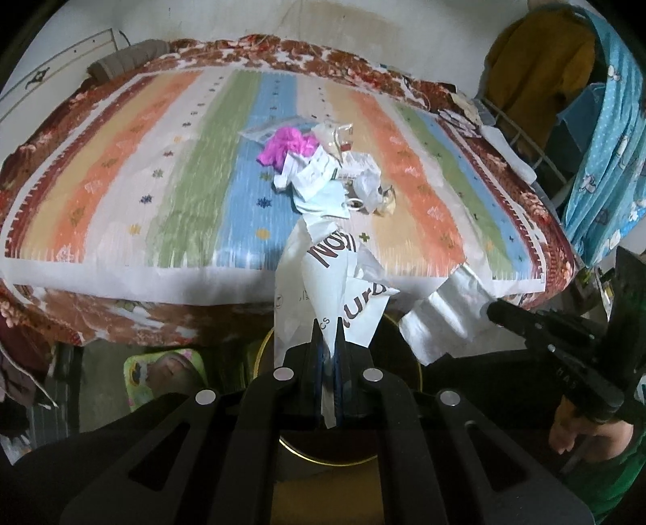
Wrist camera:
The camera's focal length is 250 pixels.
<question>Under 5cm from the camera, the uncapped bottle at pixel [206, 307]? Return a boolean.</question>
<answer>I can't spot any uncapped bottle.</answer>
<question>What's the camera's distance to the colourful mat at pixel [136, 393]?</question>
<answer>38.3cm</answer>
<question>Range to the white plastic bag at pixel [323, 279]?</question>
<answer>12.6cm</answer>
